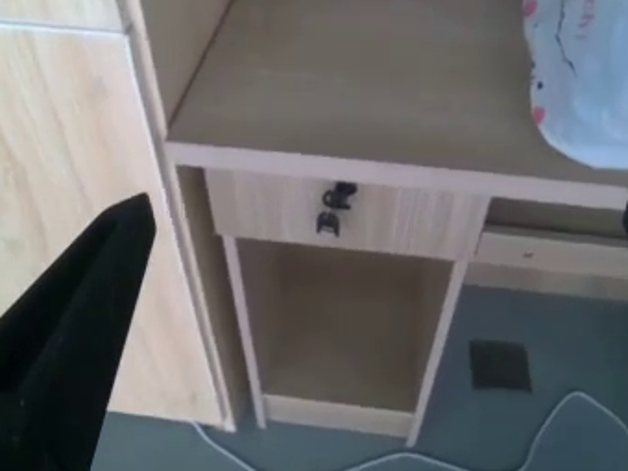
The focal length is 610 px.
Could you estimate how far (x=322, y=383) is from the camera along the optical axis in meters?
0.942

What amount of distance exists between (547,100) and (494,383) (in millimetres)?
681

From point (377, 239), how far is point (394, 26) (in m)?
0.237

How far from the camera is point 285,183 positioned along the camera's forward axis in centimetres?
56.6

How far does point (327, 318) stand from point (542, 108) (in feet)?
1.910

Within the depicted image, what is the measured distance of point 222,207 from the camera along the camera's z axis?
0.603m

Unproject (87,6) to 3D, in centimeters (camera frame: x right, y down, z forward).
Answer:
(-16.8, -16.9, 45.0)

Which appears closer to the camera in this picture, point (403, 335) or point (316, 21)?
point (316, 21)

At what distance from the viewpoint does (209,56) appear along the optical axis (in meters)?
0.618

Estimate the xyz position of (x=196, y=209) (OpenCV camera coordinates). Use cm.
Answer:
(-12.4, -2.7, 64.2)

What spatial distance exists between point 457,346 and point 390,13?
0.645m

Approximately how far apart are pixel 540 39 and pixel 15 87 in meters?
0.442

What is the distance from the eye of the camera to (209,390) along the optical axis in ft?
2.826

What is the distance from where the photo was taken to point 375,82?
596 mm

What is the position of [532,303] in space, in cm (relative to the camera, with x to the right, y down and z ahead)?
(42.1, 13.3, 115.3)

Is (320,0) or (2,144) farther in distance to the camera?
(320,0)

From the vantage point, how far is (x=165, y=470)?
961 millimetres

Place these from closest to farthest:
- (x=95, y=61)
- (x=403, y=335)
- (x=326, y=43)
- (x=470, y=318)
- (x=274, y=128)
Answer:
(x=95, y=61) → (x=274, y=128) → (x=326, y=43) → (x=403, y=335) → (x=470, y=318)

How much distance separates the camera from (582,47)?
1.502 feet

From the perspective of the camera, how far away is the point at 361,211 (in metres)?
0.581

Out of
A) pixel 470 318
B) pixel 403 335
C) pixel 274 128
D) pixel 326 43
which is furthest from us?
pixel 470 318

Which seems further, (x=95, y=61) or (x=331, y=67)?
(x=331, y=67)

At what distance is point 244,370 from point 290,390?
0.079 meters
